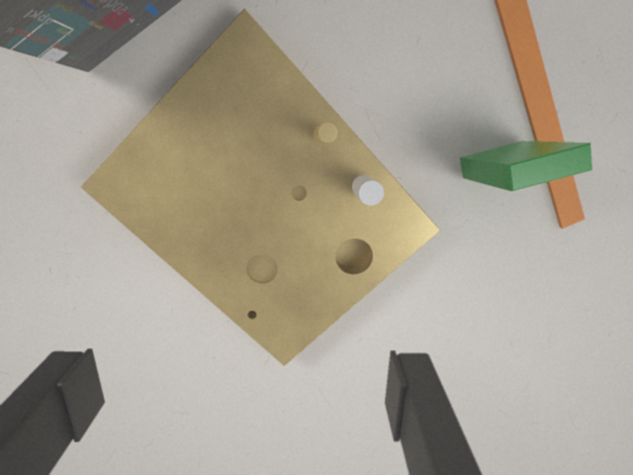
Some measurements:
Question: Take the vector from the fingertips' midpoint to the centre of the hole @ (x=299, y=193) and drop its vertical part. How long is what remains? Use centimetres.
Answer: 5

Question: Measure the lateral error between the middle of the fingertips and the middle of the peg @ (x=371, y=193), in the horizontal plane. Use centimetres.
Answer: 8

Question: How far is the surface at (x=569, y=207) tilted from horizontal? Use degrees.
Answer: 0

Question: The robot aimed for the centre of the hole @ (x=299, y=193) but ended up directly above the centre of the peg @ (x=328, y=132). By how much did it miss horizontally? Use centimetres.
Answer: 4

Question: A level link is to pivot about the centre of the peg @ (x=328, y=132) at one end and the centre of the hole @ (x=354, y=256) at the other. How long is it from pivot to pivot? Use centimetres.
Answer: 8

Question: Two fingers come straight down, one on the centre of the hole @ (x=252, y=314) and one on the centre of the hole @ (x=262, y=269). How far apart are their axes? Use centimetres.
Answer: 3

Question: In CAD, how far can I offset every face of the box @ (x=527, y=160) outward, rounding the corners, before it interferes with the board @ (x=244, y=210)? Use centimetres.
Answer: 3

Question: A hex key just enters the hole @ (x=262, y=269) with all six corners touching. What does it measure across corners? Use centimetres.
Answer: 2

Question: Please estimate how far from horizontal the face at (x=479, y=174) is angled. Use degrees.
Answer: 90

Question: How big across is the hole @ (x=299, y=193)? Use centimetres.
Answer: 1

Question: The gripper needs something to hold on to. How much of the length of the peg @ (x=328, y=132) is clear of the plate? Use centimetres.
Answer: 7

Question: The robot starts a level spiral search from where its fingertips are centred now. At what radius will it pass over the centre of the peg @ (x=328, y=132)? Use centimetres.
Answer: 8

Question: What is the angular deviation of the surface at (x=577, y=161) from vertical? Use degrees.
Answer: 90

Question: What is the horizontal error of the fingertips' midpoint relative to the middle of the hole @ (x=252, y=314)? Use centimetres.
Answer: 4

